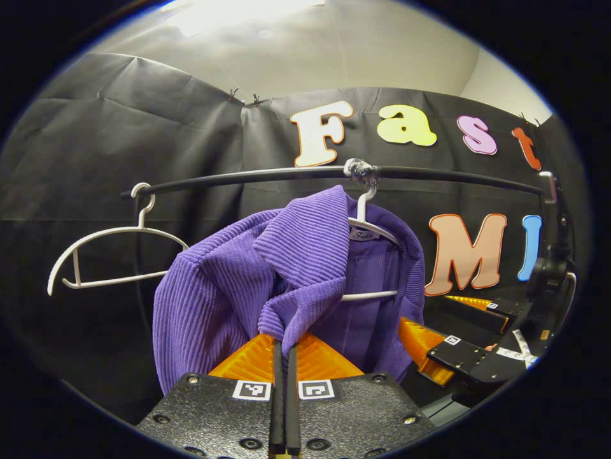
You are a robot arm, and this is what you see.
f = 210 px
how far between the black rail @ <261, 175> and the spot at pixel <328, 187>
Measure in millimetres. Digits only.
471
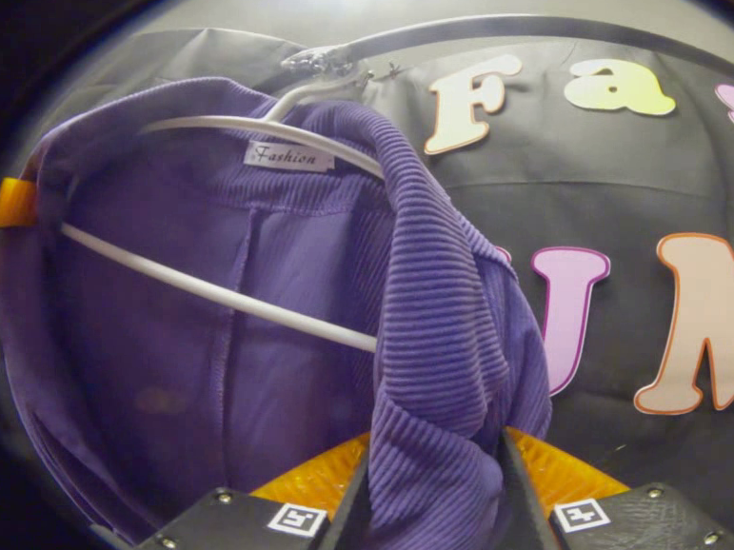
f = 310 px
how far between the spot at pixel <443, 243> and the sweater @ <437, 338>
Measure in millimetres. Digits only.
37
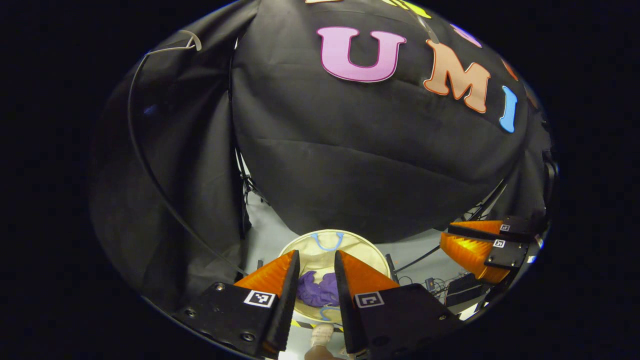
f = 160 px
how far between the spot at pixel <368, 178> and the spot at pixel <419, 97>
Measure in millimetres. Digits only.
414
